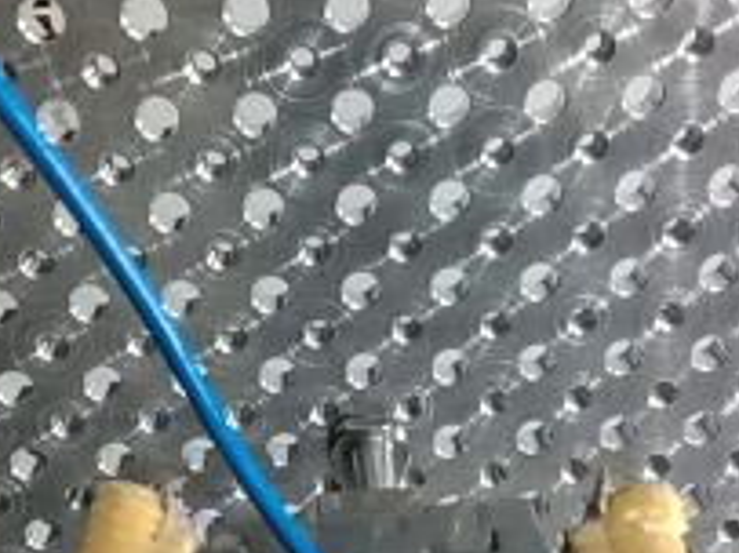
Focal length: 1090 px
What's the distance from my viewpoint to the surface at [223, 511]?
Maybe 262 millimetres.
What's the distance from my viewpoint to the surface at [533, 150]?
Maybe 233 millimetres.
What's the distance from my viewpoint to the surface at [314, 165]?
Maybe 234 millimetres.
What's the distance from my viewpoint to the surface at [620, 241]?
Maybe 241 millimetres.
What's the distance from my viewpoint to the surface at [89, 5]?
Maybe 219 millimetres.
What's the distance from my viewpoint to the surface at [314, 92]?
Maybe 226 millimetres.
